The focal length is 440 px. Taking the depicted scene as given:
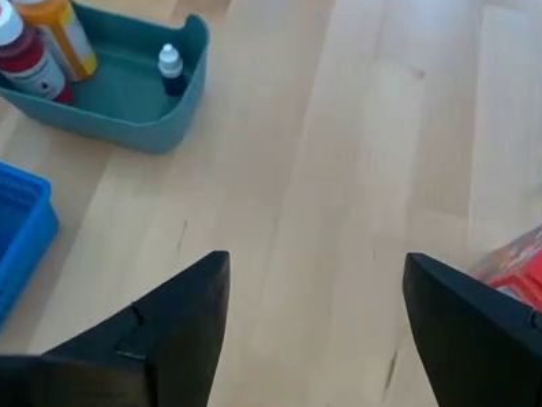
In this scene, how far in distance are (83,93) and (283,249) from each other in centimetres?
20.8

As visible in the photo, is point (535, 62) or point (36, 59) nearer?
point (36, 59)

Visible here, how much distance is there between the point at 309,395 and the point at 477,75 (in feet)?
1.00

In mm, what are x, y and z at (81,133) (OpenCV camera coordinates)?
(-145, -54, 337)

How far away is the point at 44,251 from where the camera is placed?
316 mm

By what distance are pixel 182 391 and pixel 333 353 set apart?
0.25 metres

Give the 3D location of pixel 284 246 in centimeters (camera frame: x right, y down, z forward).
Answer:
(1.0, 3.1, 32.6)

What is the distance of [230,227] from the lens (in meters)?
0.33

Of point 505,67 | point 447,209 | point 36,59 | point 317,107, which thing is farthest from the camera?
point 505,67

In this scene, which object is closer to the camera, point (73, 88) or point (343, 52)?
point (73, 88)

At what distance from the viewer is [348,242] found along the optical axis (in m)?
0.33

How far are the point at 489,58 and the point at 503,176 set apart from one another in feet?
0.40

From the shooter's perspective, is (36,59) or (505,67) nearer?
(36,59)

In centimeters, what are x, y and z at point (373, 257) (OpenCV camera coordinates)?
(7.6, 4.0, 32.6)

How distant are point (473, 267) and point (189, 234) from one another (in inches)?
8.32

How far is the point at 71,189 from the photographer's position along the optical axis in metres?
0.33

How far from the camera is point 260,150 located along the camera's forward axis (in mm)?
353

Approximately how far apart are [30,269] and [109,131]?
0.11 meters

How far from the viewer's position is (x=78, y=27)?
0.33 meters

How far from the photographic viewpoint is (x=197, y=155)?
349 mm

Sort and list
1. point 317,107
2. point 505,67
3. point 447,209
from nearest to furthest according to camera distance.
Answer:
1. point 447,209
2. point 317,107
3. point 505,67

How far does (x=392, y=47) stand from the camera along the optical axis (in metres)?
0.40

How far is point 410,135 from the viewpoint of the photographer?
1.196 feet
